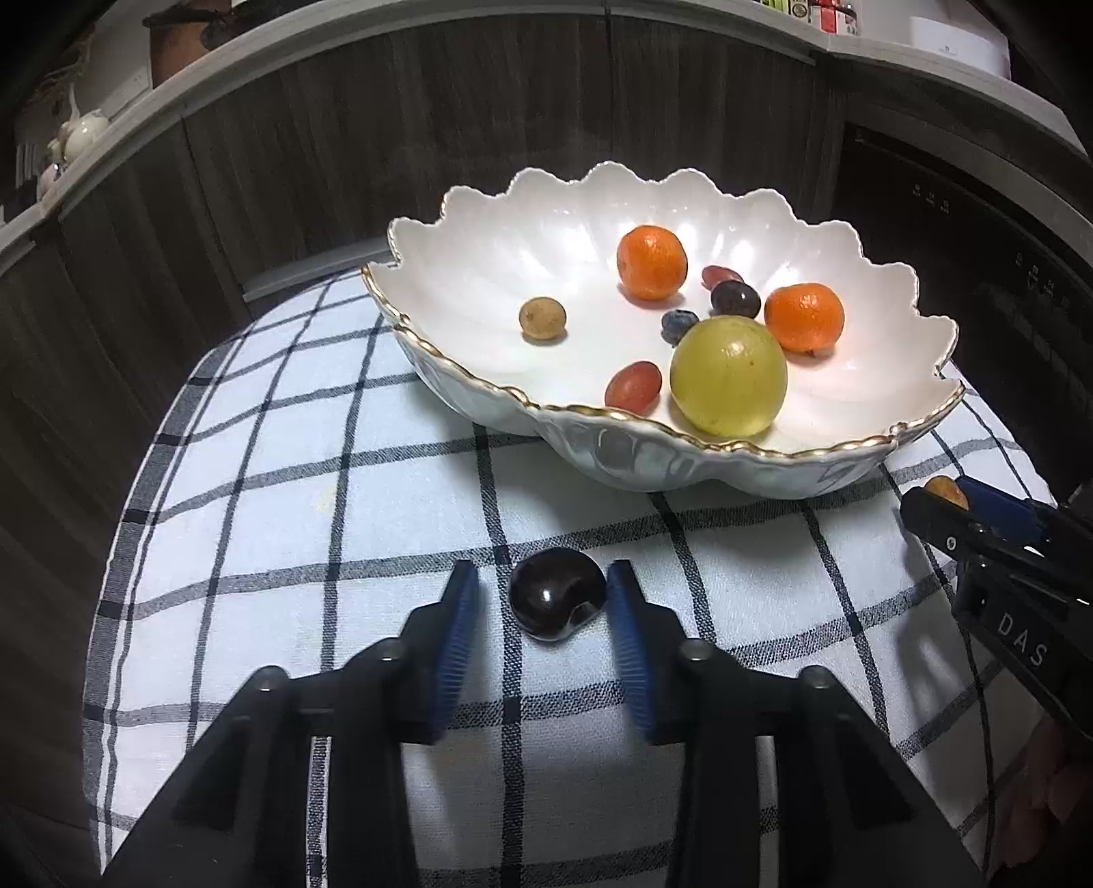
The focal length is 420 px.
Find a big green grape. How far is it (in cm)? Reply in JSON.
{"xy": [728, 376], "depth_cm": 13.4}
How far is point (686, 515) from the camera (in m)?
0.145
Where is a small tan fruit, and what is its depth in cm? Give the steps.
Location: (543, 317)
Edge pixels: (519, 321), (565, 321)
Size in pixels = 565 − 519 = 46 px
True size ≈ 2.3 cm
Distance from the camera = focal length × true size ÷ size in pixels = 420 × 2.3 ÷ 46 = 21.0 cm
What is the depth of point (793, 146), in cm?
44.0
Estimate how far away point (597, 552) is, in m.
0.138
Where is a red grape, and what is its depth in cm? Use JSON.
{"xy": [634, 386], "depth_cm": 16.0}
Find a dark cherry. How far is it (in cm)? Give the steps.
Location: (558, 593)
Edge pixels: (516, 619), (596, 563)
Size in pixels = √((596 − 516)² + (619 − 563)²) = 98 px
True size ≈ 2.8 cm
Distance from the camera = focal length × true size ÷ size in pixels = 420 × 2.8 ÷ 98 = 12.0 cm
